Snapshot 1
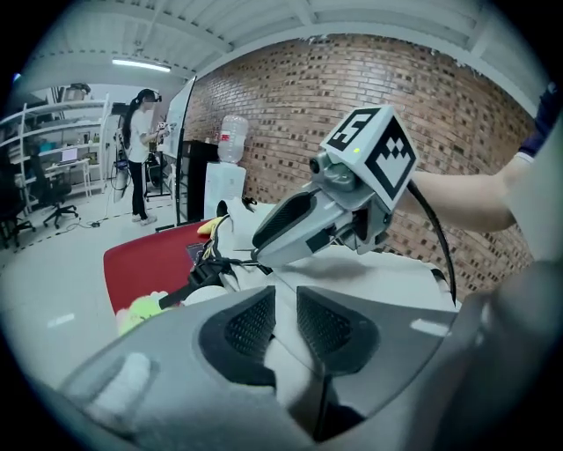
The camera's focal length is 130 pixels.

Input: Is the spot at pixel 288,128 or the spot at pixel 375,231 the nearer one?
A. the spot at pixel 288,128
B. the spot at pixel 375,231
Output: B
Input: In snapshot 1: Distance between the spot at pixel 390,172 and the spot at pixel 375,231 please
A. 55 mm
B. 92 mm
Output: A
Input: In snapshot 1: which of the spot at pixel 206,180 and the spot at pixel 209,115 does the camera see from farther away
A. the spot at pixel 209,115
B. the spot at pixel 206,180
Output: A
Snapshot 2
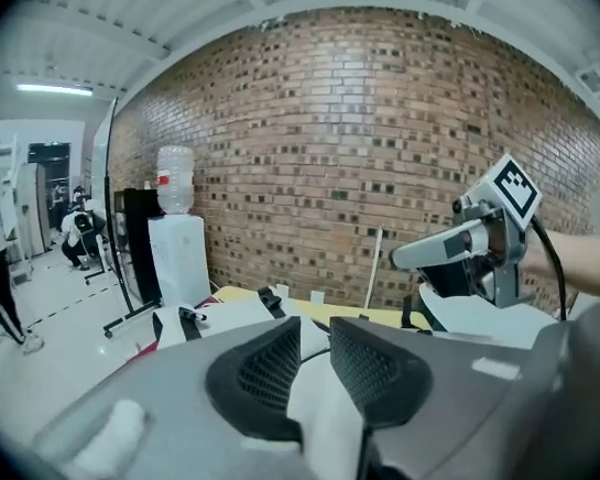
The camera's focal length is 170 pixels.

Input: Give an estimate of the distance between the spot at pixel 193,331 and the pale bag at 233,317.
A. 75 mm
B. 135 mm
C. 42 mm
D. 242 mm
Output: A
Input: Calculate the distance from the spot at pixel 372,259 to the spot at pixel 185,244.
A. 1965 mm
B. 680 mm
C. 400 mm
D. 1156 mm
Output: D
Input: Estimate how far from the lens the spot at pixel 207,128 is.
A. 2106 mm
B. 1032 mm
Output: B
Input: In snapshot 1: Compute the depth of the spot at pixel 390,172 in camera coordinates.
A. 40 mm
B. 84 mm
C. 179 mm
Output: B
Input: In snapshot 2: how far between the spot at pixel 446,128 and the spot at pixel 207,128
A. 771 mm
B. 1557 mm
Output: B
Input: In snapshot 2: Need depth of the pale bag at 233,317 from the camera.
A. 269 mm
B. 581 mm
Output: A
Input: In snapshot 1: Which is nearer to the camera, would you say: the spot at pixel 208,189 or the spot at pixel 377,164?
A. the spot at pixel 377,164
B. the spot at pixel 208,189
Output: A
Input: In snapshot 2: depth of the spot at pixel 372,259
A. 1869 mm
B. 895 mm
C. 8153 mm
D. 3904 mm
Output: B
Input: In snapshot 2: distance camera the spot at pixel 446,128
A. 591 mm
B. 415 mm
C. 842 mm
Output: A
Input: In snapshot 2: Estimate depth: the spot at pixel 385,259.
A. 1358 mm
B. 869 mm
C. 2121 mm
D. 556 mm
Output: B
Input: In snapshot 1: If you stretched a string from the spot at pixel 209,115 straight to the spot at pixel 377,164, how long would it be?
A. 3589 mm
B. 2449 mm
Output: B
